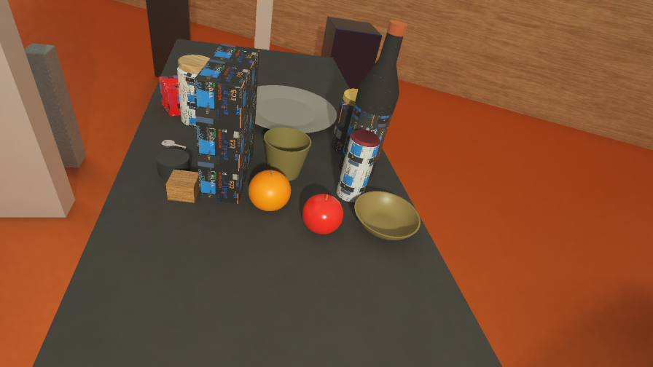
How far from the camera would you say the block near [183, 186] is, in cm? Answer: 56.9 centimeters.
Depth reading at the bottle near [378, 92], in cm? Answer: I'd estimate 61.4 centimeters.
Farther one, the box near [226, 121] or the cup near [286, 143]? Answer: Probably the cup.
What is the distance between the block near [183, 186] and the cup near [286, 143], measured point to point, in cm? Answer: 22.2 centimeters
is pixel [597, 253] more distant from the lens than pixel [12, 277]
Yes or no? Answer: yes
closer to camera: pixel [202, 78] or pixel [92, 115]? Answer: Closer: pixel [202, 78]
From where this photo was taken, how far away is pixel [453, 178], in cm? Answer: Roughly 247.4 centimeters.
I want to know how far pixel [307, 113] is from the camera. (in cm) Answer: About 91.1 centimeters.
